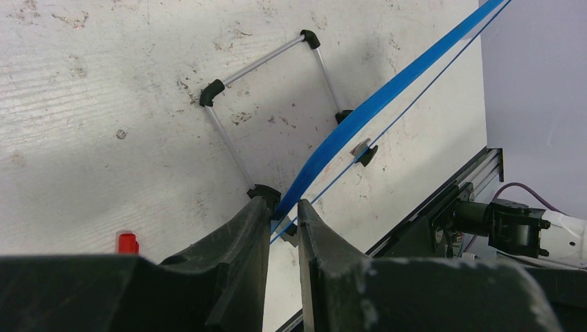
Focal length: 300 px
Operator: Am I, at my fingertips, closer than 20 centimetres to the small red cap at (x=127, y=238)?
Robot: Yes.
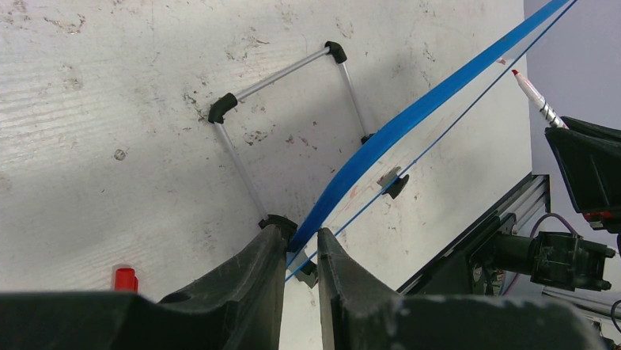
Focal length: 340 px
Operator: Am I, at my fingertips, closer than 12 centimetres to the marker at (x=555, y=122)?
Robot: No.
